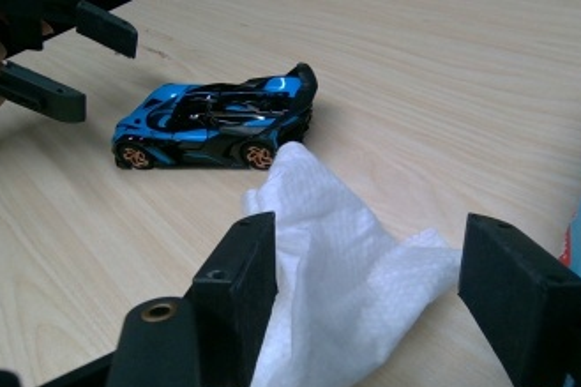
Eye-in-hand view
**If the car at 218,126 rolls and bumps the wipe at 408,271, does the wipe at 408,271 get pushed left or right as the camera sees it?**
Right.

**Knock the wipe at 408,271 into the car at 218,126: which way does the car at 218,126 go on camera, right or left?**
Left.

